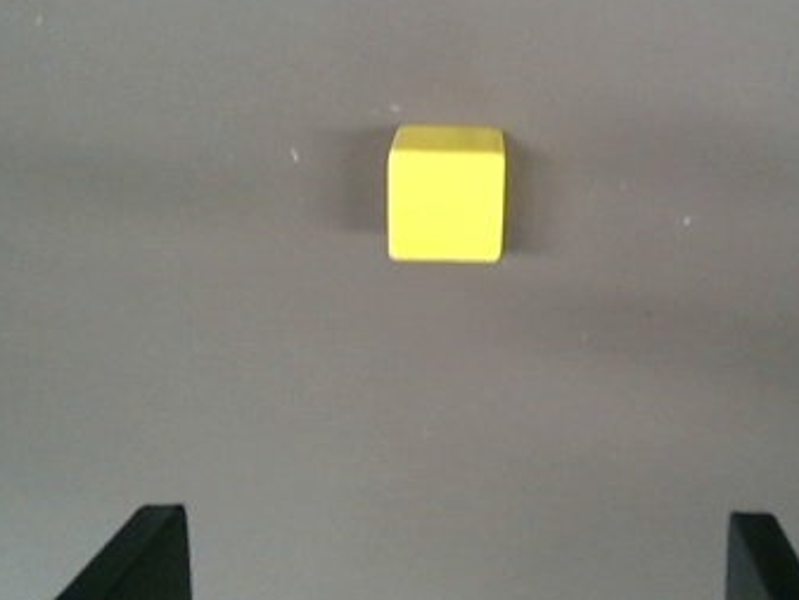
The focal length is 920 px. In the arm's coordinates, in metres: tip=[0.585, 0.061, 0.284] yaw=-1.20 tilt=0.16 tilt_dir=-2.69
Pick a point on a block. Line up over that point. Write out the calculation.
Block: pixel (446, 195)
Spot straight below the gripper: (489, 186)
Gap right in the image ≈ -0.019 m
Gap up in the image ≈ -0.004 m
Image right, in the arm's axes = (cos(yaw), sin(yaw)) = (cos(-1.20), sin(-1.20)) = (0.362, -0.932)
Image up, in the arm's axes = (-sin(yaw), cos(yaw)) = (0.932, 0.362)
Move = gap right × image right + gap up × image up = -0.019 × (0.362, -0.932) + (-0.004) × (0.932, 0.362) = (-0.011, 0.016) m
Target = tip + move = (0.585, 0.061) + (-0.011, 0.016) = (0.574, 0.077) m
Length of the move = √((-0.011)² + 0.016²) = 0.019 m
Lined up before moving (within 0.02 m)? 0.019 < 0.02, so yes
